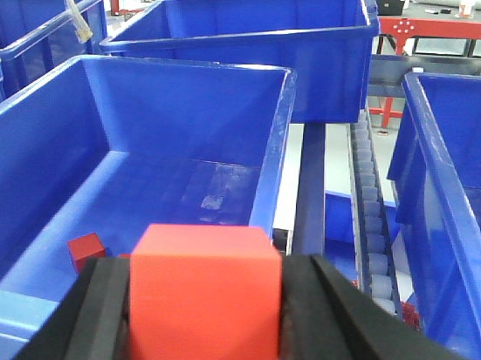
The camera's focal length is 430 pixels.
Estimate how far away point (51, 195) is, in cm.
62.3
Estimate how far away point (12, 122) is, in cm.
53.4
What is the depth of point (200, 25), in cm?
103.4
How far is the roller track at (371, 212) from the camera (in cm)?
58.3
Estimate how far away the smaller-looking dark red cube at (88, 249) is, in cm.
48.1
